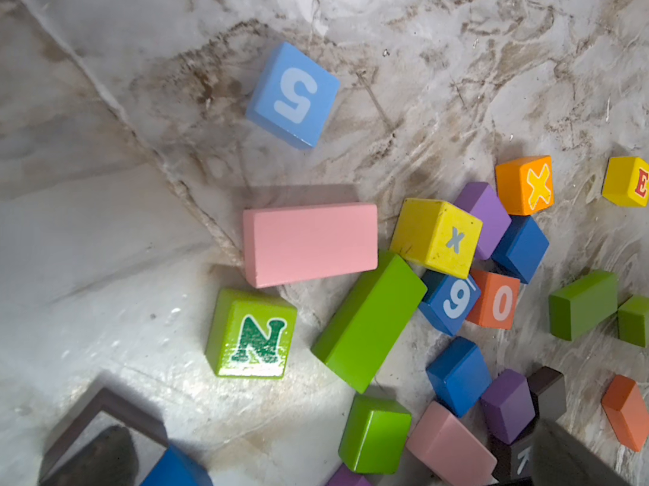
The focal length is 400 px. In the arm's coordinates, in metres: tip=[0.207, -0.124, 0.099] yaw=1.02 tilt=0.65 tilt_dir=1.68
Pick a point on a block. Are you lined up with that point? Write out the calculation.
Block: pixel (360, 334)
Where the gripper would land if it went straight down: (238, 337)
Error right in the image ≈ 0.059 m
Error up in the image ≈ -0.013 m
Image right, in the arm's axes = (cos(yaw), sin(yaw)) = (cos(1.02), sin(1.02)) = (0.523, 0.852)
Image up, in the arm's axes = (-sin(yaw), cos(yaw)) = (-0.852, 0.523)
Move = error right * image right + error up * image up = 0.059 * (0.523, 0.852) + (-0.013) * (-0.852, 0.523) = (0.042, 0.043) m
Goal = tip + move = (0.207, -0.124) + (0.042, 0.043) = (0.249, -0.081) m
Length of the move = sqrt(0.042^2 + 0.043^2) = 0.060 m
Lined up (within 0.02 m)? 0.060 >= 0.02, so no
